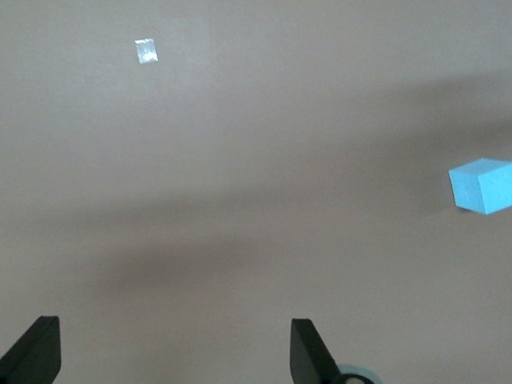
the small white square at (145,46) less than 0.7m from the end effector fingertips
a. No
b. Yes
b
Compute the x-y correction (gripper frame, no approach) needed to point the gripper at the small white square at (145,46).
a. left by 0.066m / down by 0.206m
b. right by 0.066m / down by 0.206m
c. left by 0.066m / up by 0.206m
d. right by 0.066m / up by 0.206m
c
